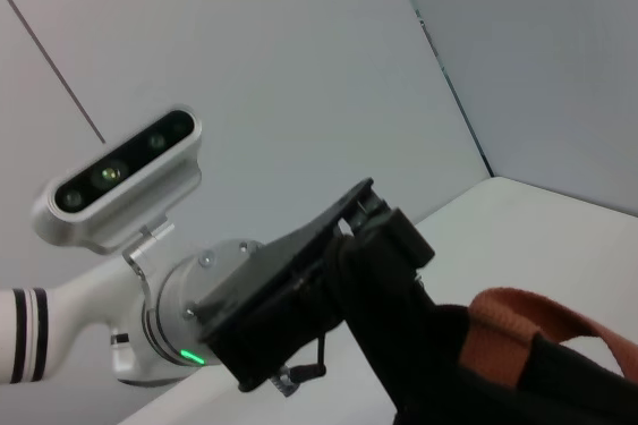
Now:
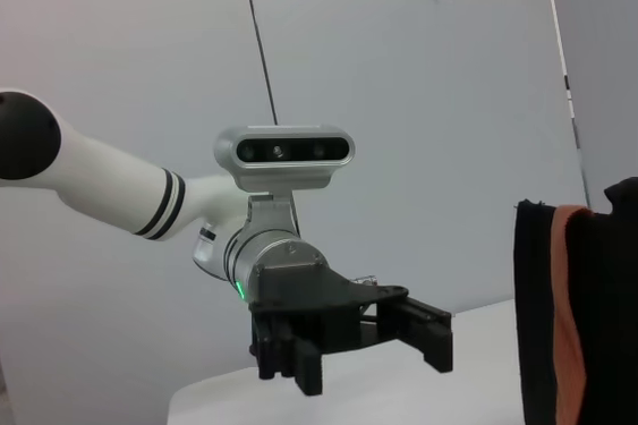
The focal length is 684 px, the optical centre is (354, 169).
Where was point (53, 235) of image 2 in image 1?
out of view
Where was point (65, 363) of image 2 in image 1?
out of view
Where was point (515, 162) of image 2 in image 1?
[361, 83]
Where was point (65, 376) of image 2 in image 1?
out of view
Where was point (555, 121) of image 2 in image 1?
[391, 25]
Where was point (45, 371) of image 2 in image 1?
out of view
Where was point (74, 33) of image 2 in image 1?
out of view
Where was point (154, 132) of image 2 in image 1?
out of view
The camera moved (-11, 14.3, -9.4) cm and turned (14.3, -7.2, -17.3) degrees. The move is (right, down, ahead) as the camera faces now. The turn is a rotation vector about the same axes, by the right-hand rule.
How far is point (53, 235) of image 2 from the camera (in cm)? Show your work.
In image 1: out of view, so can't triangulate
Depth by eye ≈ 87.4 cm
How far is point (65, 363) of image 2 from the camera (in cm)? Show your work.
In image 1: out of view, so can't triangulate
Depth by eye ≈ 88.1 cm
